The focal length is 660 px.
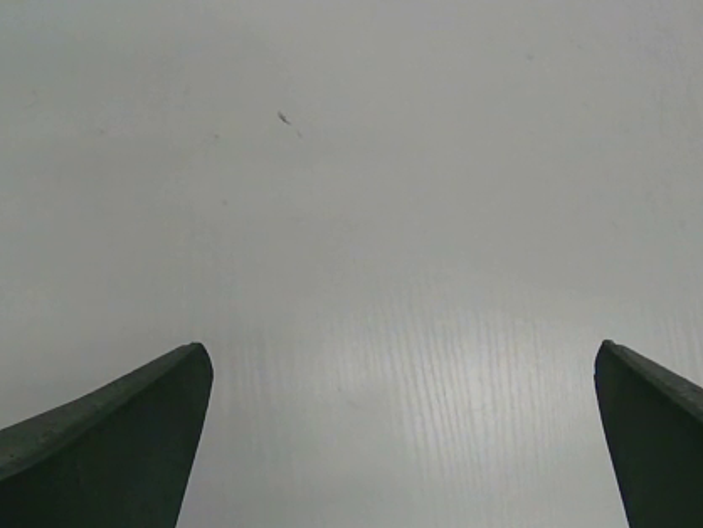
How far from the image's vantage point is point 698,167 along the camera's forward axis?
0.338 m

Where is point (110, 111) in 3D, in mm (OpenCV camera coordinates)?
(-111, -70, 316)

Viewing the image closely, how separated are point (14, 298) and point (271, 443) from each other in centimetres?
12.8

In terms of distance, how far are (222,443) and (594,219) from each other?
209mm

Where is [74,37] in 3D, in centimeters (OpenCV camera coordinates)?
(-12.9, -10.6, 32.2)

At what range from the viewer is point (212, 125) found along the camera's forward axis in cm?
31.9

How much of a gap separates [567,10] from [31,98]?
0.271 m

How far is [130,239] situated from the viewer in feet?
1.004

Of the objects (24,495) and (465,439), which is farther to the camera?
(465,439)

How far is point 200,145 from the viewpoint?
31.7cm

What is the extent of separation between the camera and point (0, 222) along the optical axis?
303mm

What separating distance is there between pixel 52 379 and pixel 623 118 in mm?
303

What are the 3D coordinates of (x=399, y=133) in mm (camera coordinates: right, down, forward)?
(24, -64, 326)

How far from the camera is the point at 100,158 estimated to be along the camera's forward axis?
12.27 inches

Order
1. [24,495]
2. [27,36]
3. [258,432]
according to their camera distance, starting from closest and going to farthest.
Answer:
[24,495] < [258,432] < [27,36]

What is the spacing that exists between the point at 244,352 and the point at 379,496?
89 mm

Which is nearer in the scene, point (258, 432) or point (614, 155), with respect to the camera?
point (258, 432)

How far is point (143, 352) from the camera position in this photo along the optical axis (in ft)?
0.975

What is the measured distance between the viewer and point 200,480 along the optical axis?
0.289 m

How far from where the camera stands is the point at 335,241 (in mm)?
313

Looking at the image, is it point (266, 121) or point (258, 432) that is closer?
point (258, 432)

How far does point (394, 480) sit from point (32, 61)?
25.4 centimetres

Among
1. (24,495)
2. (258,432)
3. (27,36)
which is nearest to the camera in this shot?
(24,495)
